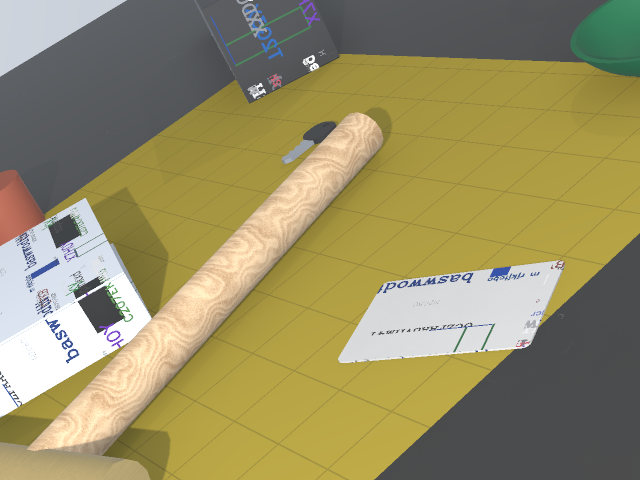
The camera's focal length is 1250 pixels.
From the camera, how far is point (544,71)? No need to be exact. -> It's roughly 66 cm from the lens.
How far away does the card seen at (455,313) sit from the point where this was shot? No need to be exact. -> 50 cm, roughly.
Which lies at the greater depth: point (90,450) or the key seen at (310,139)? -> The key seen at (310,139).
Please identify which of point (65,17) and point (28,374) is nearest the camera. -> That would be point (28,374).
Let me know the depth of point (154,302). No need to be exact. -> 63 cm or so.
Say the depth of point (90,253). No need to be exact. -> Depth: 63 cm.
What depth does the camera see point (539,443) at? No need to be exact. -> Approximately 41 cm.
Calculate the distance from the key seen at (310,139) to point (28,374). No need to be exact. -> It's about 22 cm.
